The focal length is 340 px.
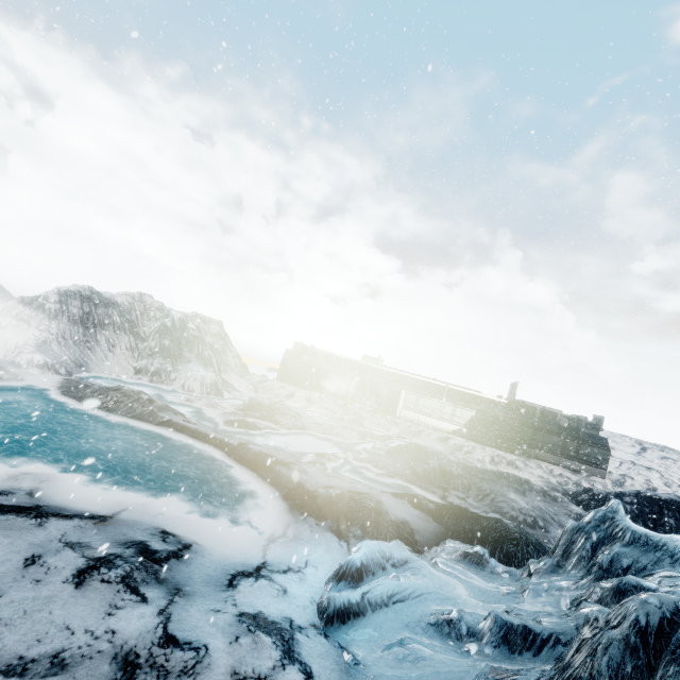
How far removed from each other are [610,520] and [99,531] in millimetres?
10245

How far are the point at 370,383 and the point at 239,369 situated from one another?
16337 mm

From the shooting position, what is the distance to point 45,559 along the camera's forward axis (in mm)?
5582

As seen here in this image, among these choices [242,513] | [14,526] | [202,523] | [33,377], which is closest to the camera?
[14,526]

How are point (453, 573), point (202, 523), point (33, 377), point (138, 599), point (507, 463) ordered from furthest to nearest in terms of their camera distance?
1. point (507, 463)
2. point (33, 377)
3. point (202, 523)
4. point (453, 573)
5. point (138, 599)

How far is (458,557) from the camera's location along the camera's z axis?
862cm

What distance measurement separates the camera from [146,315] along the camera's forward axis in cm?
2973

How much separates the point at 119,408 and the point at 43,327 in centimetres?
1046

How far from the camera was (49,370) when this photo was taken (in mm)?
17891

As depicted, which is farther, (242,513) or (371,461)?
(371,461)

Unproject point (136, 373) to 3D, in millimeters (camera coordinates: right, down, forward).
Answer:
(-14269, 2347, 23844)

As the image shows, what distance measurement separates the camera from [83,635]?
4492 mm

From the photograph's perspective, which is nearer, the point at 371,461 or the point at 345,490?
the point at 345,490

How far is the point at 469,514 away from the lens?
11.7 meters

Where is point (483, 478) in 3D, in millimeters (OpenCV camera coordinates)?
(7430, 7156, 17547)

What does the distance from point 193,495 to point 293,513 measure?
9.88 feet

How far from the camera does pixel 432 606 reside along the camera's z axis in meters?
6.39

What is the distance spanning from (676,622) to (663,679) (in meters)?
0.54

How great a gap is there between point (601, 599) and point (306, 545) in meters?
6.05

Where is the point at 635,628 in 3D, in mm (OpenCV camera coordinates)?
(2880, 2807, 3309)

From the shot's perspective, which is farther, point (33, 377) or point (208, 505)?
point (33, 377)

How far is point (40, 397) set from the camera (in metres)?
14.6

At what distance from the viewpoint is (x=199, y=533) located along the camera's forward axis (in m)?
8.03
